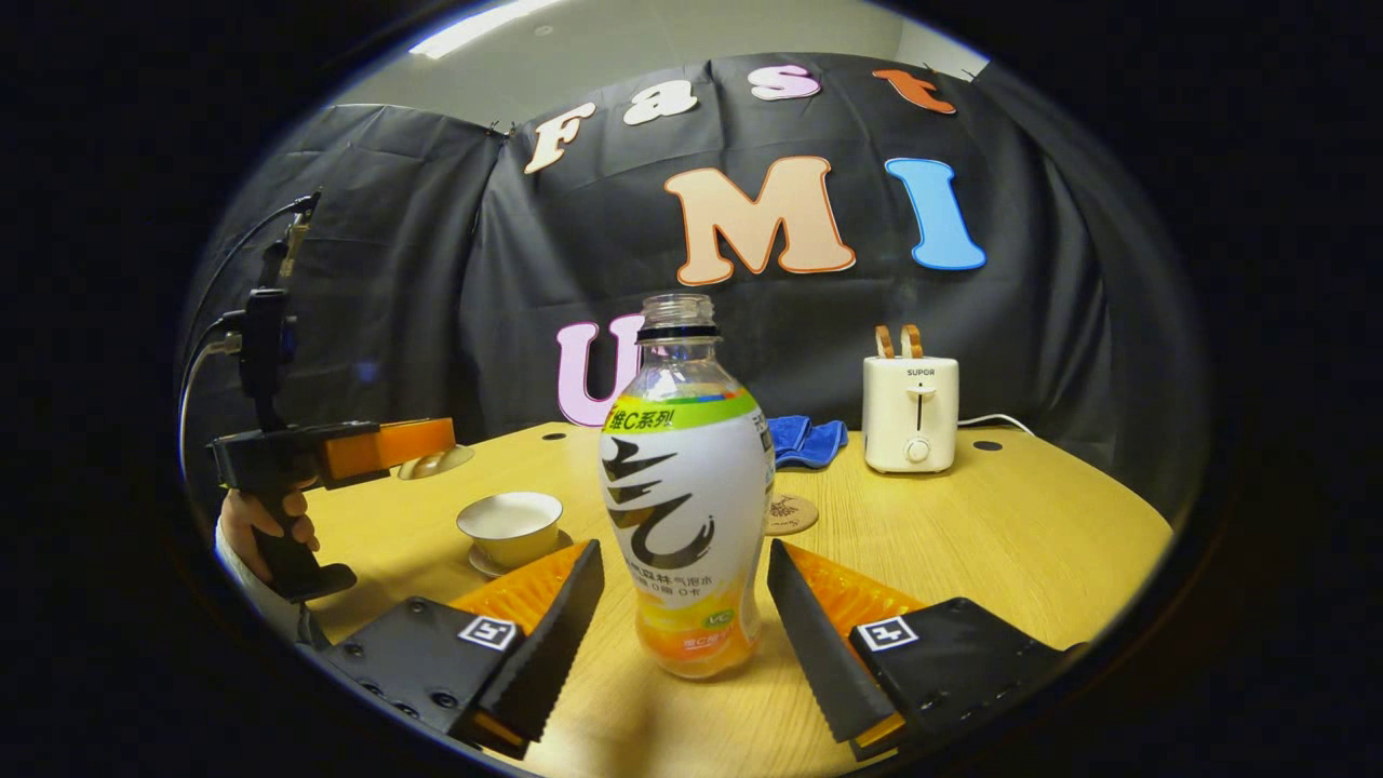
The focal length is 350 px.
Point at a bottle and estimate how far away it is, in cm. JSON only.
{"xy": [684, 436], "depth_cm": 10.0}
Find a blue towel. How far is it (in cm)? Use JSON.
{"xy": [818, 444], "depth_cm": 57.2}
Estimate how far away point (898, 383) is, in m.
0.39
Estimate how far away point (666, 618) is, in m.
0.12
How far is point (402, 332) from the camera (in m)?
0.78
